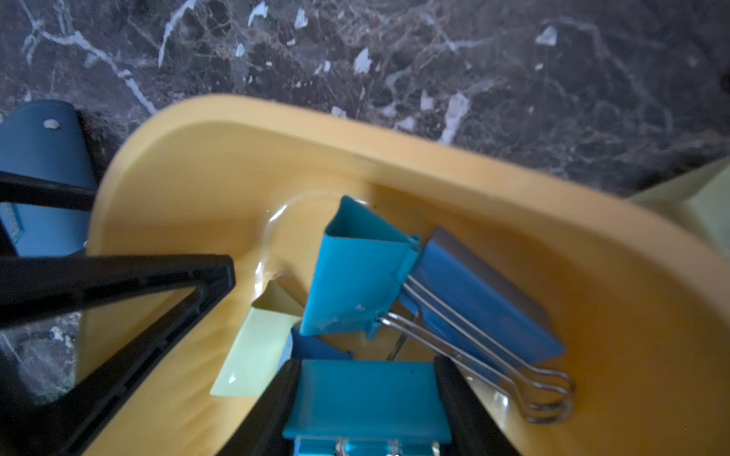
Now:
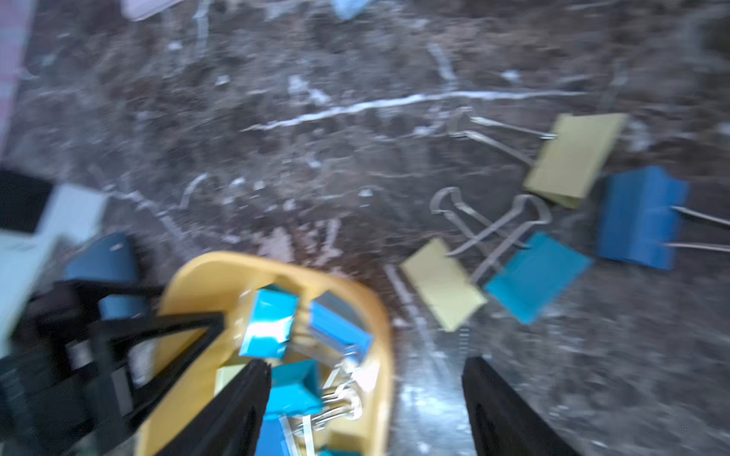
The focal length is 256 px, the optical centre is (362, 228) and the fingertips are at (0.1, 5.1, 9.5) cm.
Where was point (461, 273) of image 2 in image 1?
out of view
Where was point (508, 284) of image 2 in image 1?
out of view
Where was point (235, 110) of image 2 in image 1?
out of view
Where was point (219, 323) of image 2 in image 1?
[224, 275]
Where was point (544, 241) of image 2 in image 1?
out of view
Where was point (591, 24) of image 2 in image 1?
out of view
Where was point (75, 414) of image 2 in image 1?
out of view
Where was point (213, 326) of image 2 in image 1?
[207, 283]
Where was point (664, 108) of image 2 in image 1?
out of view
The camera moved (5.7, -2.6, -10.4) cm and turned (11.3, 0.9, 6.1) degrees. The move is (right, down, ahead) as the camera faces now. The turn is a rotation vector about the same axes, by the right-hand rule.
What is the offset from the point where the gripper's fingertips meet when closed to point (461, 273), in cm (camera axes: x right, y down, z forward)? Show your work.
Match in image 1: out of view, so can't triangulate
Depth by eye ~ 17.5 cm
Right of the camera ~ 6.8 cm
Down from the camera ~ 2.8 cm
Offset = (right, down, depth) - fingertips = (6.8, 2.8, 17.5) - (0.1, 5.1, 9.5) = (6.7, -2.3, 8.0) cm
Between the fingers? no
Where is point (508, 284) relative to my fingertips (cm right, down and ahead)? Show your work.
Match in image 1: out of view, so can't triangulate
Depth by eye ~ 16.9 cm
Right of the camera ~ 9.7 cm
Down from the camera ~ 3.5 cm
Offset = (right, down, depth) - fingertips = (9.7, 3.5, 16.9) - (0.1, 5.1, 9.5) = (9.6, -1.6, 7.4) cm
Between the fingers? no
